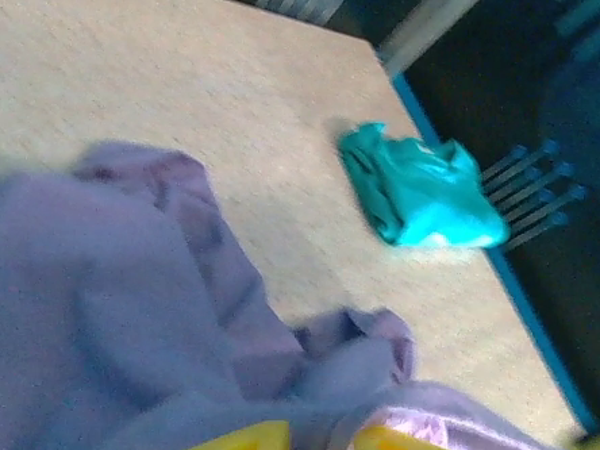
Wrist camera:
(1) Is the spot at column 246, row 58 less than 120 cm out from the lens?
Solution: yes
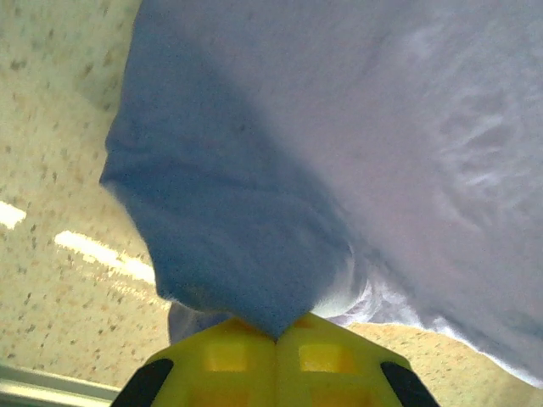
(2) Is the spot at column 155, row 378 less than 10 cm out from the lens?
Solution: yes
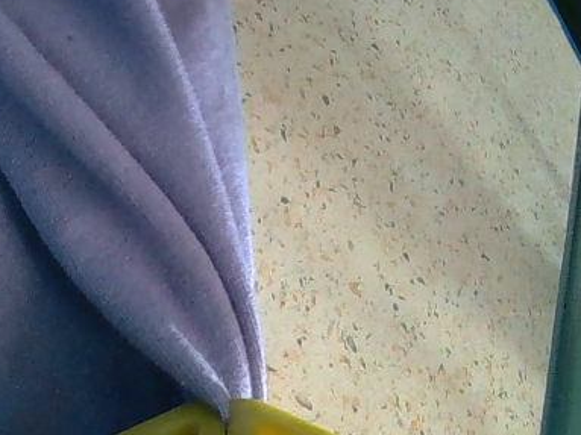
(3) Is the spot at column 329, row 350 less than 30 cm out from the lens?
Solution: yes
